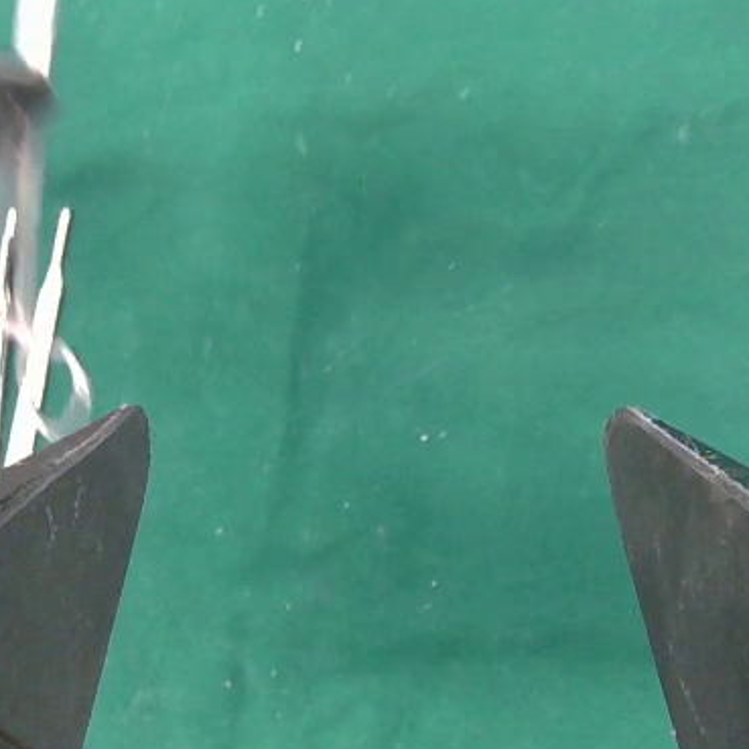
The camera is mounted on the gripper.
Q1. Robot, how far forward along the gripper's axis is the scissor-like instrument at (3, 339) from your fingertips?
A1. 12.3cm

Q2. I need to center on the scissor-like instrument at (3, 339). Shift left or right?
A2. left

